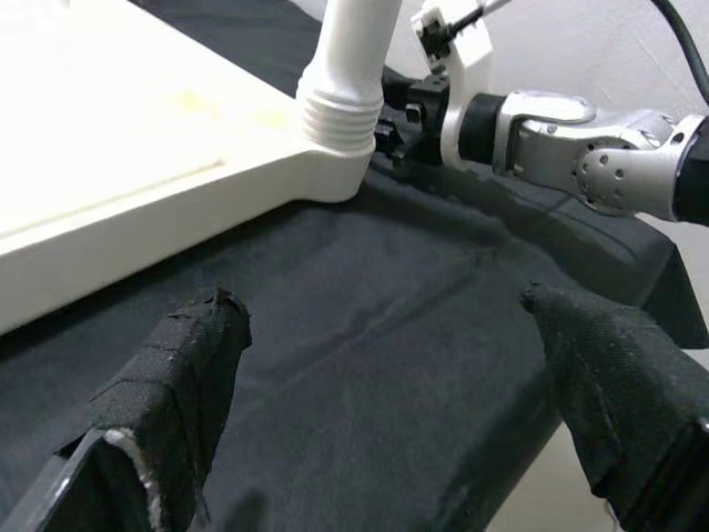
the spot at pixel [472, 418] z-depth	0.222 meters
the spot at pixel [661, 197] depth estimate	0.252 meters
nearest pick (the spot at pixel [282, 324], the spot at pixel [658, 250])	The spot at pixel [282, 324]
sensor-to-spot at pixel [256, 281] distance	0.249 meters
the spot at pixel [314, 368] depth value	0.219 meters
